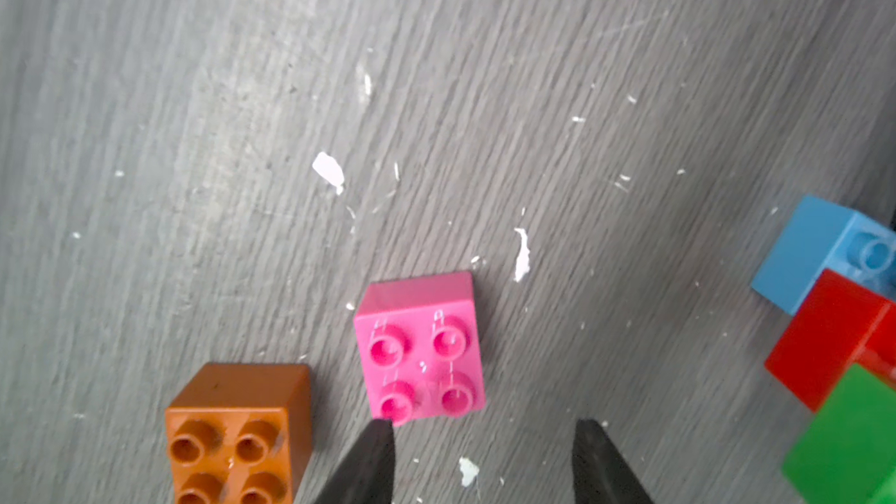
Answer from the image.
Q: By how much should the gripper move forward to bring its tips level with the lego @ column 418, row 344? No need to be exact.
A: Around 0.02 m
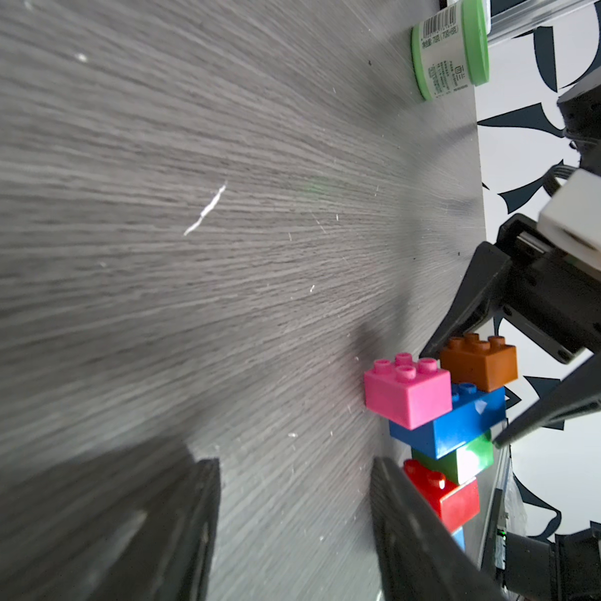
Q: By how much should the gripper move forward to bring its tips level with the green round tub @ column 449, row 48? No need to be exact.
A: Around 0.27 m
